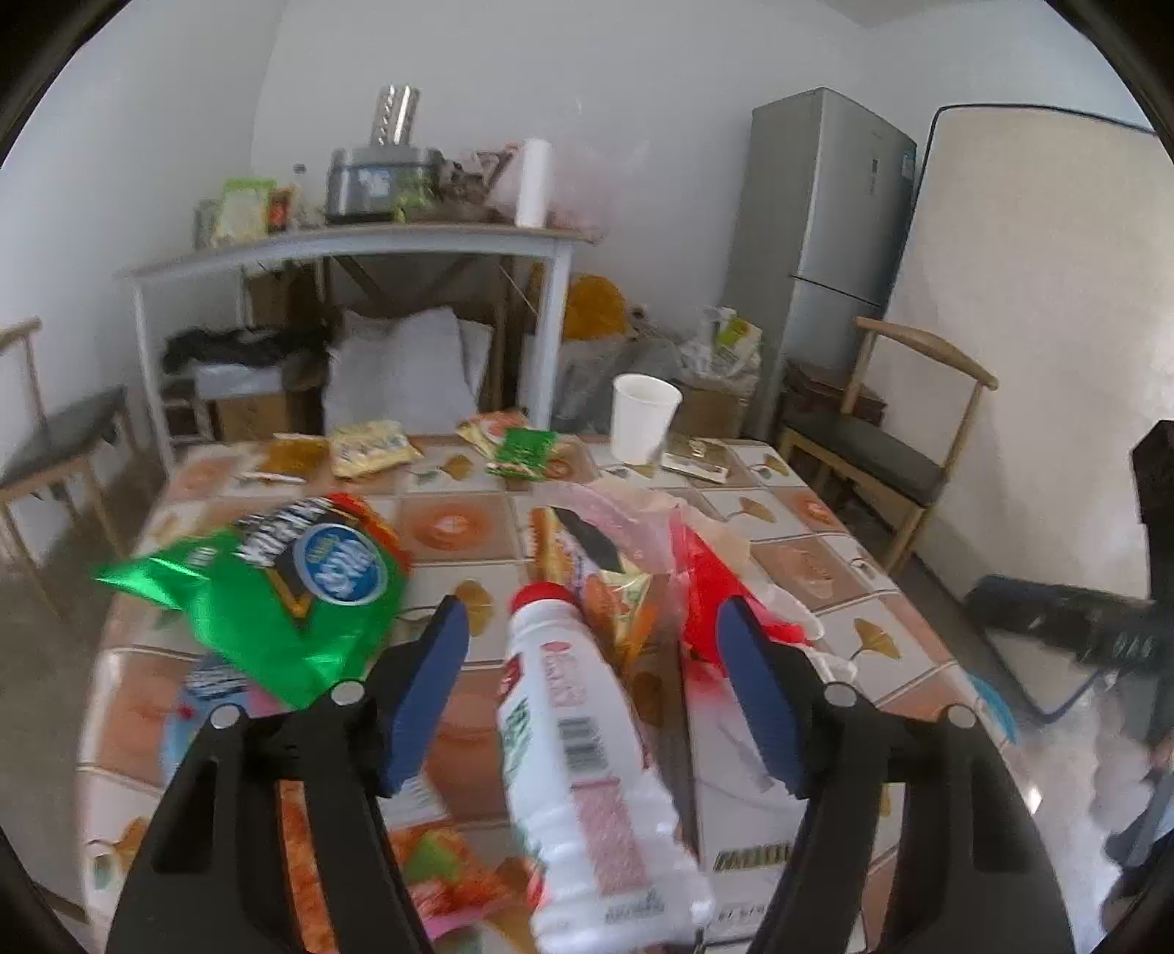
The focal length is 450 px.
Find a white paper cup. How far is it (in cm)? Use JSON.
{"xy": [644, 428], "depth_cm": 47.7}
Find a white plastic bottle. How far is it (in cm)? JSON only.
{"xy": [580, 749], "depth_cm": 15.2}
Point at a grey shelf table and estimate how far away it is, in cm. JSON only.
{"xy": [353, 246], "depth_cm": 70.4}
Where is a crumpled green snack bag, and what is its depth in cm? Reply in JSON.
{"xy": [272, 588], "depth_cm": 19.3}
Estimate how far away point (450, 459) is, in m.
0.457
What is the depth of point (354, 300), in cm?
169.1
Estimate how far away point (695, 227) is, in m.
1.875
